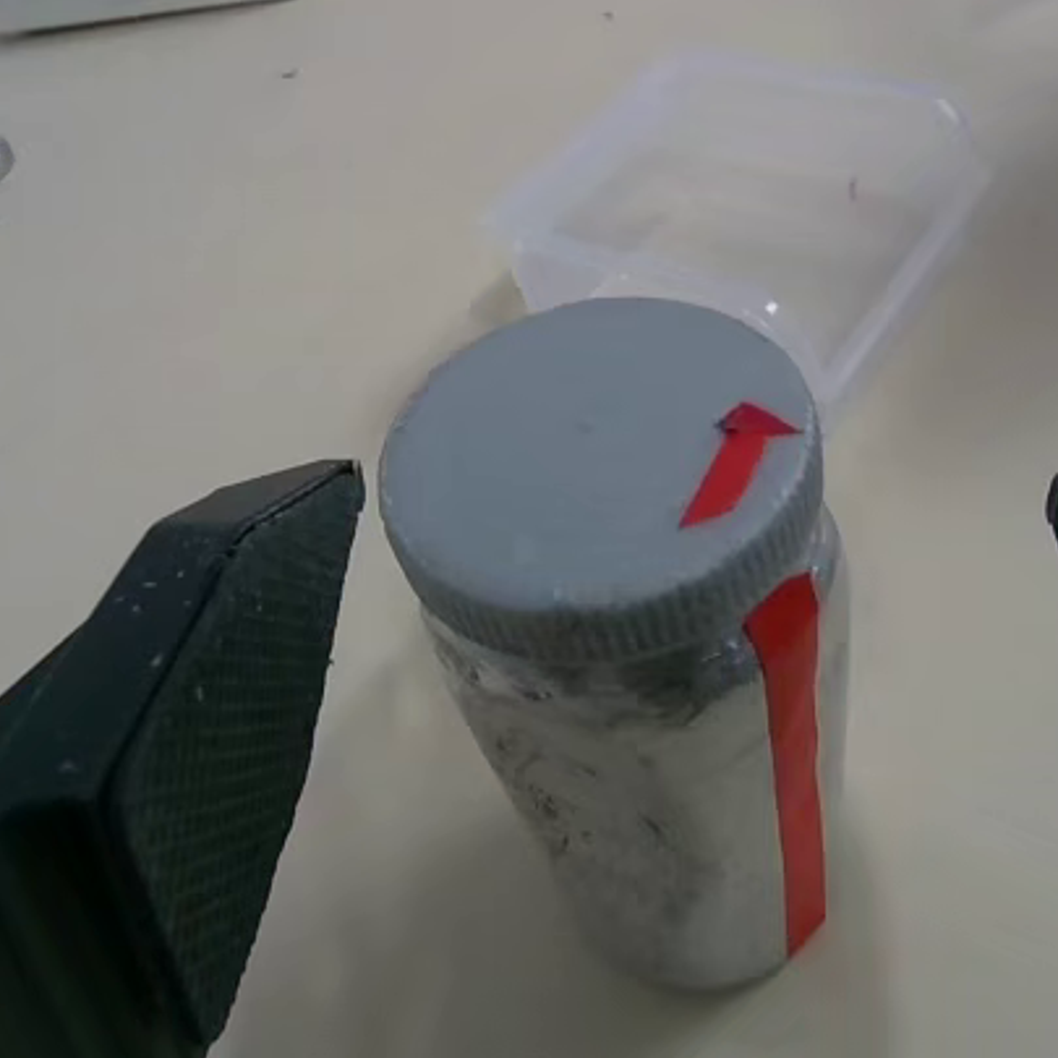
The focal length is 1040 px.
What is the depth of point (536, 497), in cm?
10.4
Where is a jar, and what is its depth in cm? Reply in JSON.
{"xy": [599, 484], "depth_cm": 10.4}
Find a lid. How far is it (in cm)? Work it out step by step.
Pixel: (552, 453)
Endpoints: (379, 496), (822, 462)
Size in the image = sqrt((822 - 379)**2 + (496 - 462)**2) = 444 px
Real size ~ 4.6 cm
Distance from the camera = focal length * real size / size in the image = 1040 * 4.6 / 444 = 10.8 cm
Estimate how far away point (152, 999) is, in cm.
6.4
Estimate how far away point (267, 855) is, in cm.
7.6
